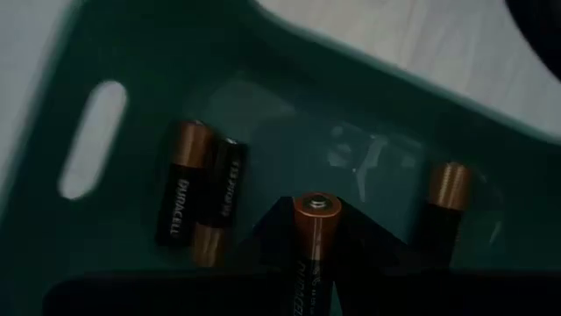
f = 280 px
The distance between the lens and the point at (307,214) is 80 mm.
Seen from the camera, the point at (238,76) lies at a depth of 115 mm.
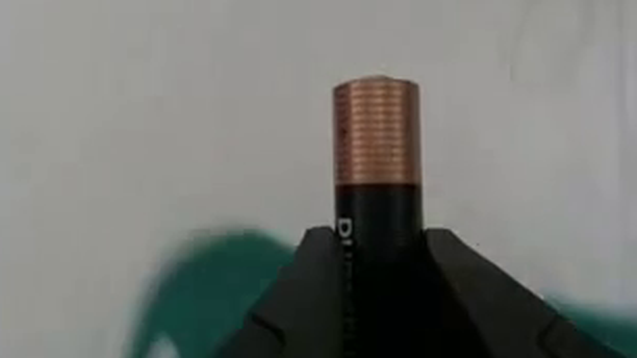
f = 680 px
The distance between the lens and the point at (531,263) is 220 mm.
Seen from the camera, the point at (454,107) lies at a depth of 233 mm.
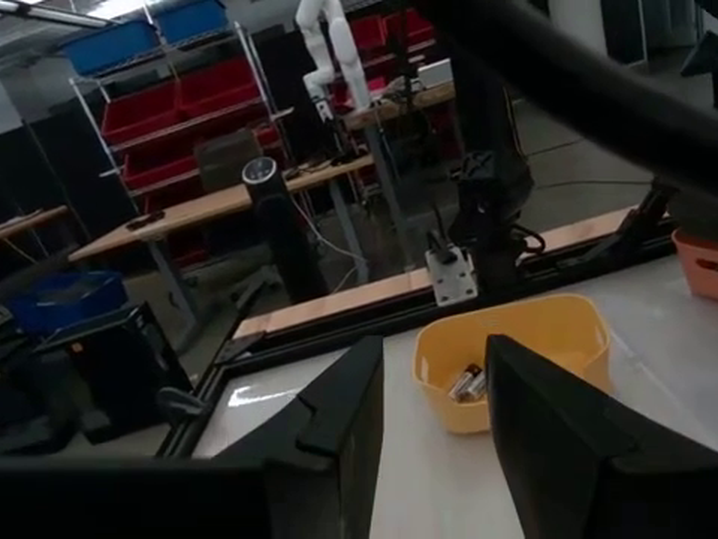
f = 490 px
The distance between the lens and the point at (133,57) is 3525 mm.
Seen from the camera, the point at (205,306) lies at a depth of 3596 mm.
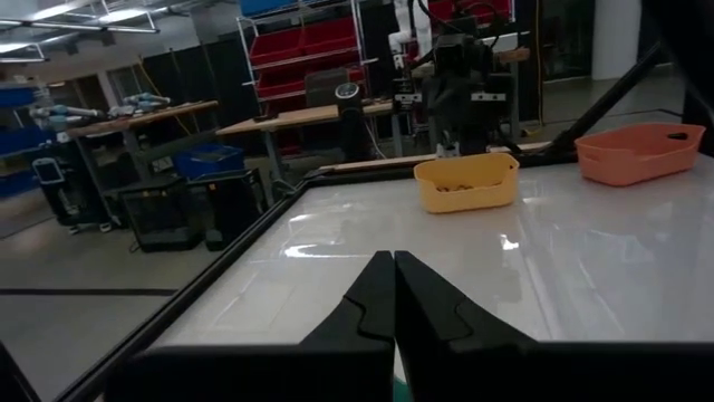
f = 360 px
The distance between the lens and the point at (76,155) is 3312 mm.
Seen from the camera, the point at (614,96) lies at a depth of 616 mm.
